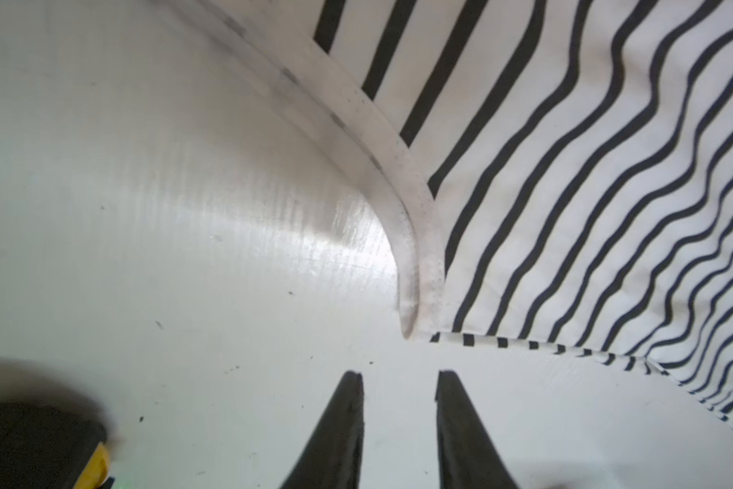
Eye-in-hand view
Must the end effector translate rightward to align with the black-striped cloth @ (607, 81)?
Answer: Yep
In image space from the wrist cam, does the gripper go up or down toward the black-striped cloth @ (607, 81)?
Answer: Up
what's the forward distance to the black-striped cloth @ (607, 81) from the fingertips along the tool axis
Round it.
Answer: 2 in
